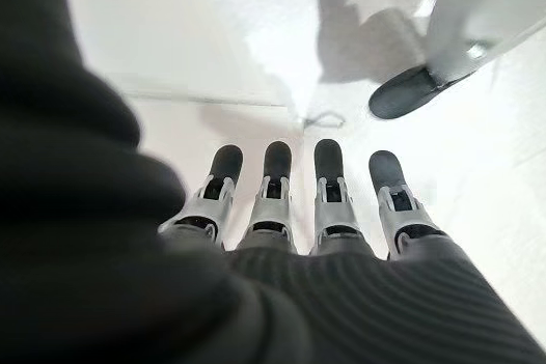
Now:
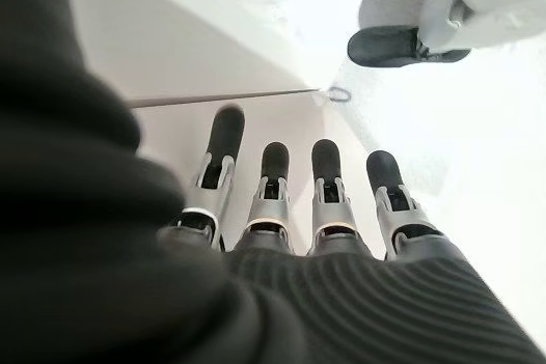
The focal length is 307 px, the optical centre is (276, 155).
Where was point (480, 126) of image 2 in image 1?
[431, 143]
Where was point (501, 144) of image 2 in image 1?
[452, 160]
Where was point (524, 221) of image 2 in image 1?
[477, 234]
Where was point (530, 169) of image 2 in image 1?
[480, 184]
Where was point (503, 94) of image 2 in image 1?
[451, 114]
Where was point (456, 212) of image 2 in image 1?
hidden
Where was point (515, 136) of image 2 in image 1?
[464, 153]
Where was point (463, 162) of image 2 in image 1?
[418, 177]
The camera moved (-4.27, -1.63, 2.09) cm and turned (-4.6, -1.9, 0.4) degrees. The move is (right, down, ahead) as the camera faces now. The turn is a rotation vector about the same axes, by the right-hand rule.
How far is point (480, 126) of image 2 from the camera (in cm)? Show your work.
Match in image 1: (431, 143)
Lens distortion: small
Corrected for the turn = (431, 143) rotated by (4.6, 1.9, -0.4) degrees = (445, 117)
Disparity in x = 445 - 480 = -35 px
Pixels from centre = 445 - 276 = 169 px
Depth = (focal length * move right - pixels from centre * move ahead) / disparity = (307 * (-4.27) - 169 * 2.09) / (-35) = (-1310.89 - 353.21) / (-35) = -1664.1 / (-35) = 47.5 cm
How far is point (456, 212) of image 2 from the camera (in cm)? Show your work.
Match in image 1: hidden, so can't triangulate
Depth ≈ 50.2 cm
